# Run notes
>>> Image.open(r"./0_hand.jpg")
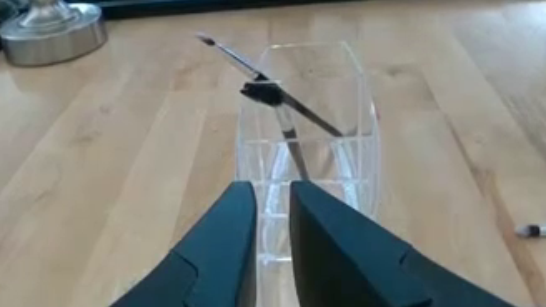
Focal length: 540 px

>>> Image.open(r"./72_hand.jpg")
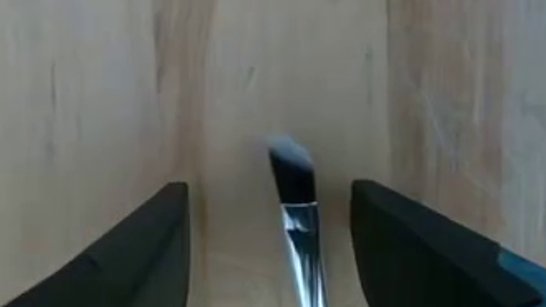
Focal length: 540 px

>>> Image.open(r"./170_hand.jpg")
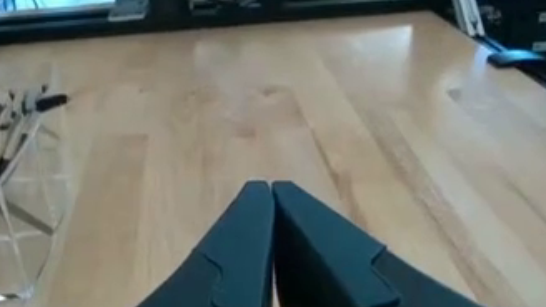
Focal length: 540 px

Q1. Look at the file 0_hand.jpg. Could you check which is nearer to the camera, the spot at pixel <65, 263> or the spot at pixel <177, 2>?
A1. spot at pixel <65, 263>

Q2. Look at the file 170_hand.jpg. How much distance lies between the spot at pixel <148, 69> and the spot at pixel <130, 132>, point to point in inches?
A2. 5.8

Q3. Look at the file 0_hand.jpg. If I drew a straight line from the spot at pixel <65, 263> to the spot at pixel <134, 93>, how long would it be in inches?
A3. 8.9

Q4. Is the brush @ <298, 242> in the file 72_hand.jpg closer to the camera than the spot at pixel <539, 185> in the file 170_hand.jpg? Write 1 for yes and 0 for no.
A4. 1

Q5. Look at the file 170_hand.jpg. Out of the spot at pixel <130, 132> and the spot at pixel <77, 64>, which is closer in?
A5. spot at pixel <130, 132>

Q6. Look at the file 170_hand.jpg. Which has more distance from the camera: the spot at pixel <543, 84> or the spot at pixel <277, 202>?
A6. spot at pixel <543, 84>

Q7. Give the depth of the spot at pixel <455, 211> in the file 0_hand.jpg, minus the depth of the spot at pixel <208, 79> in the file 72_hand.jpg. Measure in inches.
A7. 9.2

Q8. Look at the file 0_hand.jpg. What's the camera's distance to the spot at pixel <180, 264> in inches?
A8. 2.8

